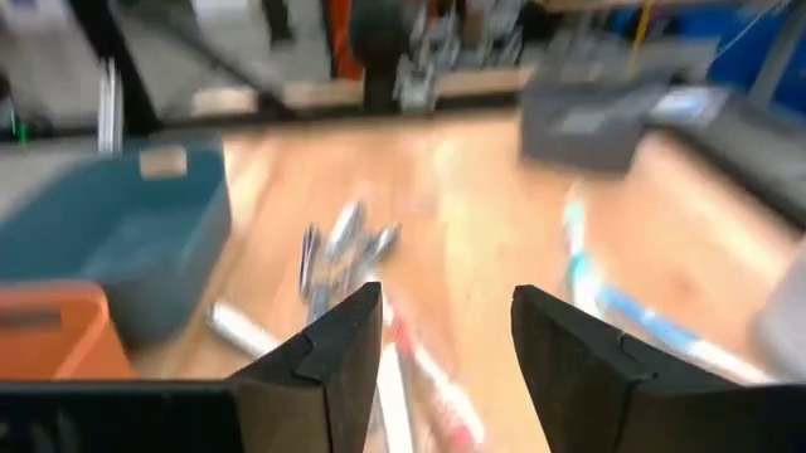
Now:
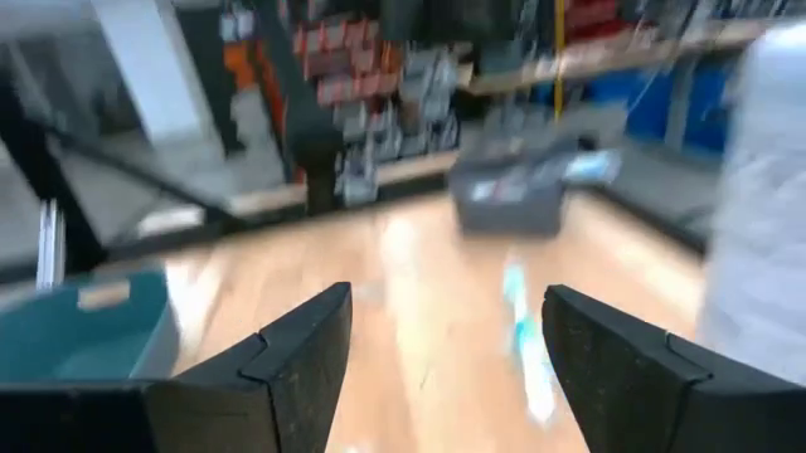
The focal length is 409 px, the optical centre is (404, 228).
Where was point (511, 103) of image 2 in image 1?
[585, 27]
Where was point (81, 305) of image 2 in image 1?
[142, 172]
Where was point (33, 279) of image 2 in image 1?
[94, 139]
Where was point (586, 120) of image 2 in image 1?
[663, 58]
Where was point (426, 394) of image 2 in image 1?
[471, 309]
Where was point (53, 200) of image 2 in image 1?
[112, 62]
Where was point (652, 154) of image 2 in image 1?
[735, 106]
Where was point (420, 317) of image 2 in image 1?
[471, 235]
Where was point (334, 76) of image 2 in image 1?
out of view
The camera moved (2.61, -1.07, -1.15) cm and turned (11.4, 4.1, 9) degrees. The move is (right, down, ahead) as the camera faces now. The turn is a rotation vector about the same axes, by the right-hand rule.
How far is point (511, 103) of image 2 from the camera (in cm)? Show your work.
Same point in image 1: (585, 27)
Lens distortion: small
Corrected for the turn = (585, 27) rotated by (-11.4, -4.1, -9) degrees = (515, 103)
Disparity in x = 515 - 511 = 4 px, too small to triangulate
Estimated depth ≈ 261.0 cm
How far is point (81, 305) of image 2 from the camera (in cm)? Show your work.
Same point in image 1: (142, 172)
Lens distortion: small
Corrected for the turn = (142, 172) rotated by (-11.4, -4.1, -9) degrees = (99, 299)
Disparity in x = 99 - 81 = 18 px
Pixels from centre = 99 - 404 = -305 px
Depth = (focal length × move right - pixels from centre × move ahead) / disparity = (409 × 2.61 - (-305) × (-1.15)) / 18 = (1067.49 - 350.75) / 18 = 716.74 / 18 = 39.8 cm
